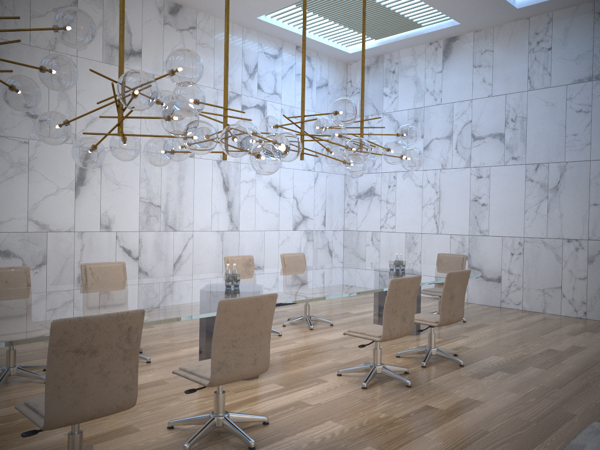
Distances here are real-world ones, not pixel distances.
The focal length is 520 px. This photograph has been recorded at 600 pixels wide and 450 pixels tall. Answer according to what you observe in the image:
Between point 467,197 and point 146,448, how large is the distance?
7740 mm

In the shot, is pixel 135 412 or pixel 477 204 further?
pixel 477 204

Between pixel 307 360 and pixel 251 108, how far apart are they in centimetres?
563

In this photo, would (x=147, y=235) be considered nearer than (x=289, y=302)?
No

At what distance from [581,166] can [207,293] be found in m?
6.65

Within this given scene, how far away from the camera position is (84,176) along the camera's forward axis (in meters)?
7.52

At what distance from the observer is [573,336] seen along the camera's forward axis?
6953 millimetres

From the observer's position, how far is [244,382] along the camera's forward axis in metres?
4.74

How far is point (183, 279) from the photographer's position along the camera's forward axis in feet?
18.0

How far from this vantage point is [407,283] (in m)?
4.70

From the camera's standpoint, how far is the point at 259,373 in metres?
3.58

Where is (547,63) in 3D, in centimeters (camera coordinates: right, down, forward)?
(412, -268, 864)

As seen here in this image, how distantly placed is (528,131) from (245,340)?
23.9 ft

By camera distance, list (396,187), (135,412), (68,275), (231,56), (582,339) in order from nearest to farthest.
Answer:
(135,412), (582,339), (68,275), (231,56), (396,187)

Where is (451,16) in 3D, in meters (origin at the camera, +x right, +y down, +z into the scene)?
(2.58, -3.56, 8.85)

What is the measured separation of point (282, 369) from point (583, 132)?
20.7 feet

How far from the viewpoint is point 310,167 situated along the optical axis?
10.9 meters

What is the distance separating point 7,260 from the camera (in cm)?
683

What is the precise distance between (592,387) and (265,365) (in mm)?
3205

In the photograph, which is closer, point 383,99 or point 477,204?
point 477,204

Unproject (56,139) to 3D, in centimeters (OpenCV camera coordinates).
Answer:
(-198, -70, 423)

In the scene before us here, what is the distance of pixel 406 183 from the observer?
1054 cm

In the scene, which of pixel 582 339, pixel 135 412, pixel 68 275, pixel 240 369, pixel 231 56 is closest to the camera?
pixel 240 369
